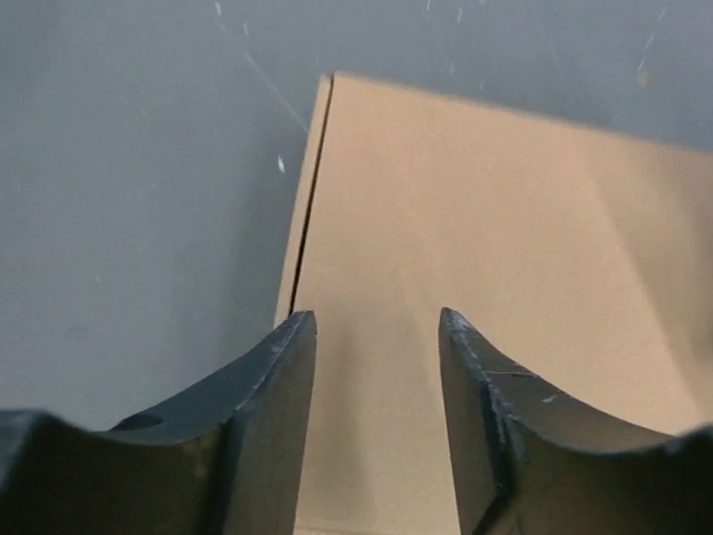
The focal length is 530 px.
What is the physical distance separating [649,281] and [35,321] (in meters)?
0.272

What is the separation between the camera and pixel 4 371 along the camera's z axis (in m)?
0.238

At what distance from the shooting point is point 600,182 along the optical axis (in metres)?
0.229

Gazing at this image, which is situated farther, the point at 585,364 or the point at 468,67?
the point at 468,67

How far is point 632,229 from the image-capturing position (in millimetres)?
223

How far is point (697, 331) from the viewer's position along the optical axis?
0.689 ft

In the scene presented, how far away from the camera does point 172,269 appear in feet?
0.851

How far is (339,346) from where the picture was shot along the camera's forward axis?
7.50 inches

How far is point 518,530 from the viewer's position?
0.240 feet

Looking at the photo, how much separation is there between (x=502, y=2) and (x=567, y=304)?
0.226 m

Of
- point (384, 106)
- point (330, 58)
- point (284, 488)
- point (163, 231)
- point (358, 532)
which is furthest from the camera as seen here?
point (330, 58)

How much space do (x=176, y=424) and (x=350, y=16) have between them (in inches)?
11.71

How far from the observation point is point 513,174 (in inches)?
8.84

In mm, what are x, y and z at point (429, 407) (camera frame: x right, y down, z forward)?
(26, 50, 188)

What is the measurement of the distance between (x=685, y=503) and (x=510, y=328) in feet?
0.548

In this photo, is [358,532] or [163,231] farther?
[163,231]

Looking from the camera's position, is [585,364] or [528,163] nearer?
[585,364]

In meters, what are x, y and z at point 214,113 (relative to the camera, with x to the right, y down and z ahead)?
(-0.077, -0.084, 0.285)

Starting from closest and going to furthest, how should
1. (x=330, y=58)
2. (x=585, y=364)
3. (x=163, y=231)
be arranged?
(x=585, y=364) < (x=163, y=231) < (x=330, y=58)

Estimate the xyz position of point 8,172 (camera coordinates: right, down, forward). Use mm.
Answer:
(-172, -47, 262)

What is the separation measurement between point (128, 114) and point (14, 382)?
14.2 cm

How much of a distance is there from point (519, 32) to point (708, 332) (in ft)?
0.710

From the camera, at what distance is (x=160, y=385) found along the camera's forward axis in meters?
0.244
